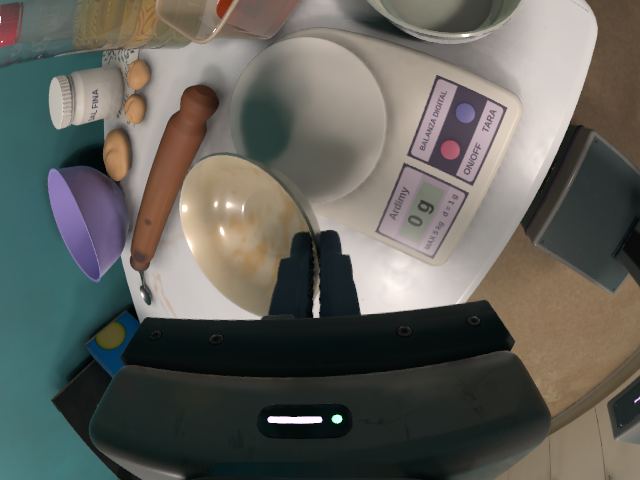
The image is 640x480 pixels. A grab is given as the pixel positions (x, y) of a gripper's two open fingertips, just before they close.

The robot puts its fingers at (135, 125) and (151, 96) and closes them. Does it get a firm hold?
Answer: Yes

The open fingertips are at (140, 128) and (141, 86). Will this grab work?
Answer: No

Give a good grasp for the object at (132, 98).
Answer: [[136, 83], [143, 133]]

